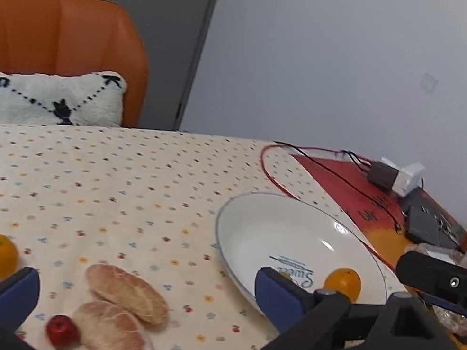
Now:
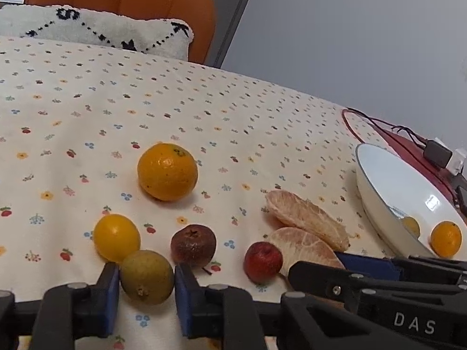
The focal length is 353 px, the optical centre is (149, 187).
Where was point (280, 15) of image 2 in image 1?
[237, 45]
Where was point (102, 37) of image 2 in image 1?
[32, 101]
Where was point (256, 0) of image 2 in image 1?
[215, 31]
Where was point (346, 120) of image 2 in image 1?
[264, 159]
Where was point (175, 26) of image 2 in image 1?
[106, 79]
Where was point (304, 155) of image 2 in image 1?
[177, 214]
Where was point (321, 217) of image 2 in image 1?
[137, 290]
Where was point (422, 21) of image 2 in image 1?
[372, 33]
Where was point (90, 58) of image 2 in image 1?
out of view
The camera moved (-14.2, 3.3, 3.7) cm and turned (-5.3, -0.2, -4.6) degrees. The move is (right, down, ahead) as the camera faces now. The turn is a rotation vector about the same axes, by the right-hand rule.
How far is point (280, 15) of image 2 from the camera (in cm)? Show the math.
Same point in image 1: (237, 45)
Lens distortion: too large to triangulate
Depth by eye ~ 150.5 cm
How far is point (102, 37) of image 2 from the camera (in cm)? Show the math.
Same point in image 1: (32, 101)
Lens distortion: too large to triangulate
Depth by eye ~ 69.4 cm
